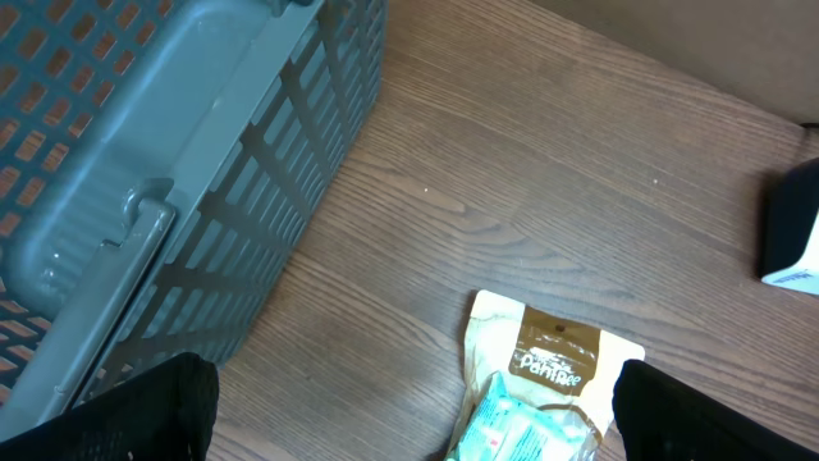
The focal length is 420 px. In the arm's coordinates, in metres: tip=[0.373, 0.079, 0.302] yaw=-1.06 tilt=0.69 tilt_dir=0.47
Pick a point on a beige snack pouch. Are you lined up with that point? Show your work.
Beige snack pouch: pixel (550, 359)
Where the gripper would land if lowered vertically: (398, 341)
Offset right in the picture ≈ 0.130 m
Offset up in the picture ≈ -0.013 m
Picture right, in the arm's axes = (cos(yaw), sin(yaw)) = (cos(-1.06), sin(-1.06)) = (0.489, -0.872)
Picture up, in the arm's axes = (-sin(yaw), cos(yaw)) = (0.872, 0.489)
Move = offset right * picture right + offset up * picture up = 0.130 * (0.489, -0.872) + (-0.013) * (0.872, 0.489) = (0.052, -0.120) m
New position = tip + move = (0.373, 0.079) + (0.052, -0.120) = (0.425, -0.041) m
Distance to move = sqrt(0.052^2 + (-0.120)^2) = 0.131 m
Lined up (within 0.02 m)? 0.131 >= 0.02, so no
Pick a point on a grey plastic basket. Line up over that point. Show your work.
Grey plastic basket: pixel (186, 106)
Where the gripper would land if lowered vertically: (398, 341)
Offset right in the picture ≈ -0.224 m
Offset up in the picture ≈ 0.232 m
Picture right, in the arm's axes = (cos(yaw), sin(yaw)) = (cos(-1.06), sin(-1.06)) = (0.489, -0.872)
Picture up, in the arm's axes = (-sin(yaw), cos(yaw)) = (0.872, 0.489)
Move = offset right * picture right + offset up * picture up = -0.224 * (0.489, -0.872) + 0.232 * (0.872, 0.489) = (0.093, 0.309) m
New position = tip + move = (0.373, 0.079) + (0.093, 0.309) = (0.466, 0.388) m
Distance to move = sqrt(0.093^2 + 0.309^2) = 0.323 m
Lined up to begin with (within 0.02 m)? 0.323 >= 0.02, so no
